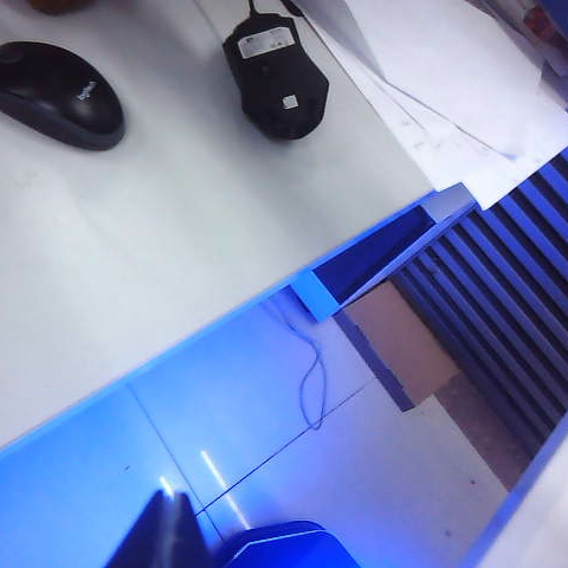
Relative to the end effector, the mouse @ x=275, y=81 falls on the right.
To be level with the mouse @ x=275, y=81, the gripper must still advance 38.6 centimetres.
